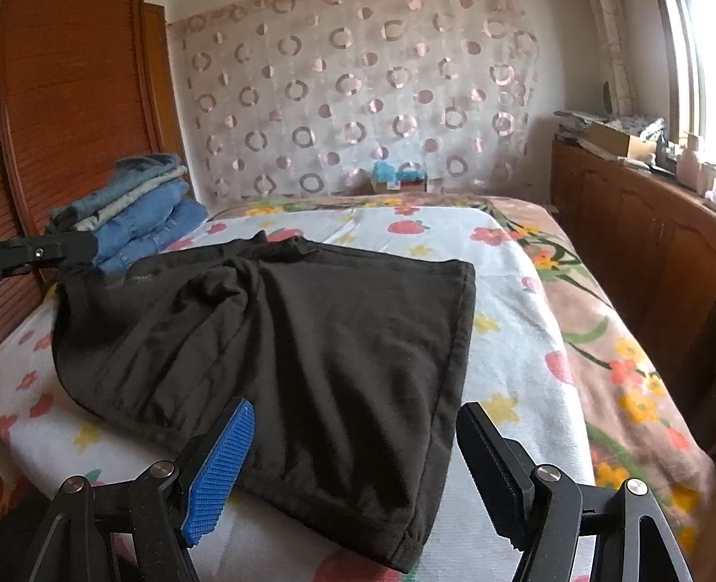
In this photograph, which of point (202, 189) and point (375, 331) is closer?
point (375, 331)

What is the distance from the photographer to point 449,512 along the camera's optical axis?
123 millimetres

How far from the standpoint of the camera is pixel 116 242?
0.364 metres

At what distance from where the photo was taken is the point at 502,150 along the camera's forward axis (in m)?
1.806

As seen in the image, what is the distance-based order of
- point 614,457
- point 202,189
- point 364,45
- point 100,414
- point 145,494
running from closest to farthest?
point 145,494 → point 100,414 → point 614,457 → point 364,45 → point 202,189

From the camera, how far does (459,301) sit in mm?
254

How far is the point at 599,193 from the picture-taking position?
130.6 centimetres

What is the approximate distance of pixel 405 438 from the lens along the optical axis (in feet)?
0.469

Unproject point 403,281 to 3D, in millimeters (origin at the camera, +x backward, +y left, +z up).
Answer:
(-294, -40, 8)

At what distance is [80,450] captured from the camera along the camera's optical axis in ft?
0.497

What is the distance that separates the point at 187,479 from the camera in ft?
0.219

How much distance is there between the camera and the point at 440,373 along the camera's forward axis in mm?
195

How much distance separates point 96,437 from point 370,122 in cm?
208.7

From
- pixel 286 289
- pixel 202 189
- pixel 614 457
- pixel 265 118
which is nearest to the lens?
pixel 286 289

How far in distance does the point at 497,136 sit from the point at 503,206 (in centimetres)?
80.5

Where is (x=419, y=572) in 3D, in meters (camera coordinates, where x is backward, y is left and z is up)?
(-0.099, -0.026, -0.114)

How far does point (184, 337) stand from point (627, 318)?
5.160ft

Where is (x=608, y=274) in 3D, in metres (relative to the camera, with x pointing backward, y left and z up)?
(-1.281, -1.196, 0.104)

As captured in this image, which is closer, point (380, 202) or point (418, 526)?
point (418, 526)

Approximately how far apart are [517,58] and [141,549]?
229.9 cm

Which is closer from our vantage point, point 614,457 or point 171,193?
point 614,457

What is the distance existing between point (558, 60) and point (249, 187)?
2.259 meters

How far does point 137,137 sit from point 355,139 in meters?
1.308
